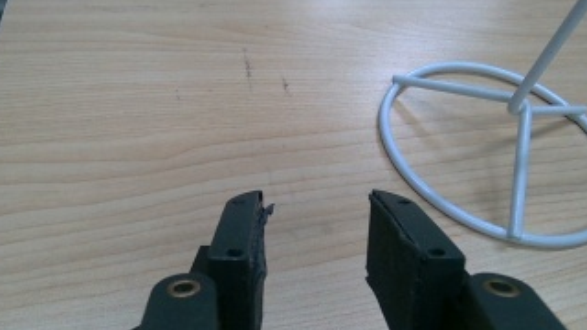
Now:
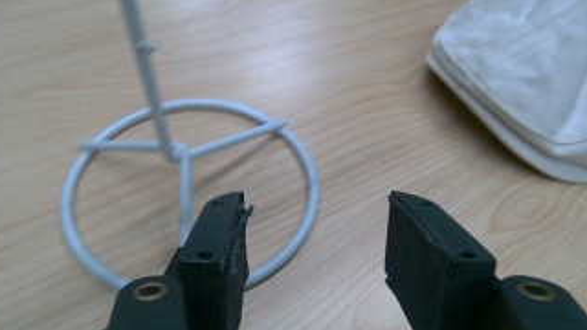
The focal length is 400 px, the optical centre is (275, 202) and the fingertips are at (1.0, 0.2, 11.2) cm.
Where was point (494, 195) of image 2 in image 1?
out of view
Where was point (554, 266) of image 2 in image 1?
out of view
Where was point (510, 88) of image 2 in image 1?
out of view
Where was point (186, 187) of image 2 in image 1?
[527, 137]
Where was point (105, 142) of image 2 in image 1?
[419, 79]
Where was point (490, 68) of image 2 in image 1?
out of view
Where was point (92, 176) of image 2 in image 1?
[401, 108]
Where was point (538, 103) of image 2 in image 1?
out of view
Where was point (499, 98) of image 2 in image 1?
out of view
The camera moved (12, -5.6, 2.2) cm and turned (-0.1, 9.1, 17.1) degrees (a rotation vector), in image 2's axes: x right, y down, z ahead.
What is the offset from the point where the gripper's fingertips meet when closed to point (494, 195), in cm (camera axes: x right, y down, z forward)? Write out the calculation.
In image 1: out of view, so can't triangulate
Depth by eye ≈ 22.9 cm
Right of the camera = (x - centre x) × depth / focal length = (494 - 275) × 22.9 / 400 = 12.5 cm
Down from the camera = (y - centre y) × depth / focal length = (195 - 202) × 22.9 / 400 = -0.4 cm
From the fingertips = (right, down, depth) - fingertips = (12.5, -0.4, 22.9) - (1.0, 0.2, 11.2) = (11.5, -0.6, 11.7) cm
Between the fingers? no
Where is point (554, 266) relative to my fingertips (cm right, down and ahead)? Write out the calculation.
In image 1: out of view, so can't triangulate
Depth by eye ≈ 20.3 cm
Right of the camera ≈ 14.4 cm
Down from the camera ≈ 3.3 cm
From the fingertips = (right, down, depth) - fingertips = (14.4, 3.3, 20.3) - (1.0, 0.2, 11.2) = (13.4, 3.1, 9.1) cm
Between the fingers? no
